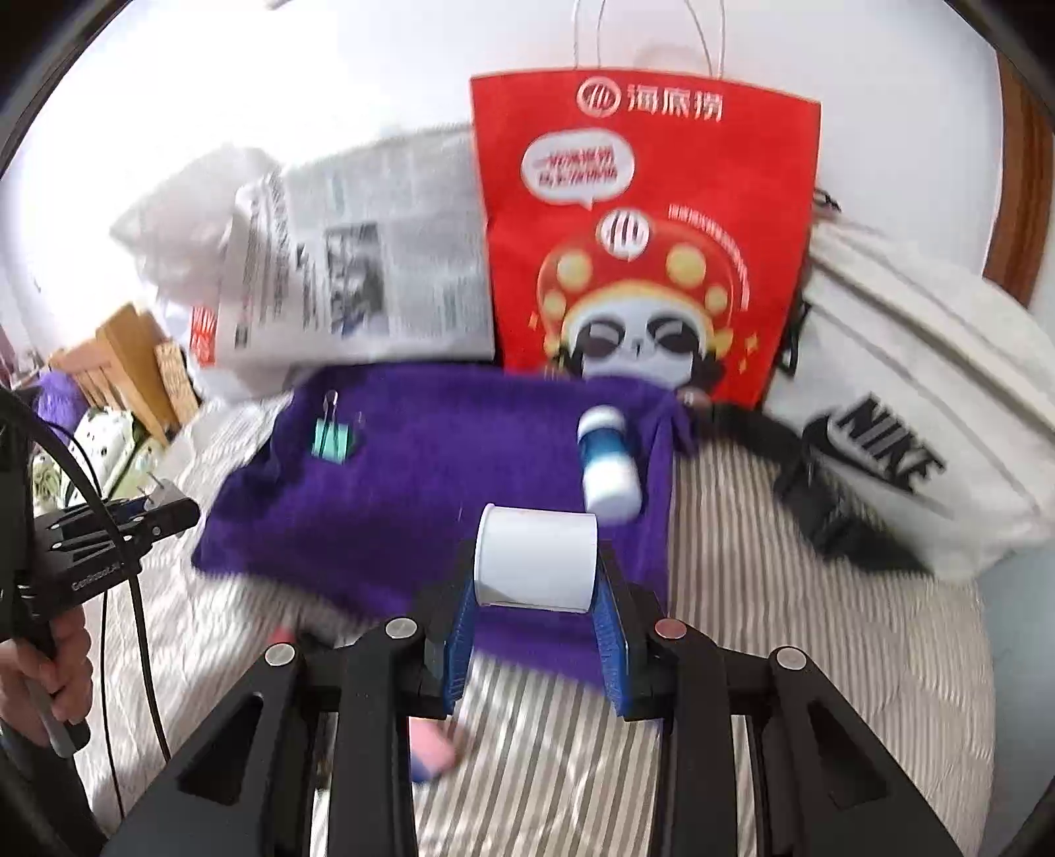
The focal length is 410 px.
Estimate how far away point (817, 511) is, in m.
0.227
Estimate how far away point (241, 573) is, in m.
0.247
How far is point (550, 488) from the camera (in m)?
0.287
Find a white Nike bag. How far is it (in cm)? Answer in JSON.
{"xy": [877, 414], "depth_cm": 20.7}
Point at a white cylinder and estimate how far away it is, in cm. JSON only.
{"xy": [536, 558], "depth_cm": 10.0}
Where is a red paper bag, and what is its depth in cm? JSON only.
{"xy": [646, 204], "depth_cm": 22.5}
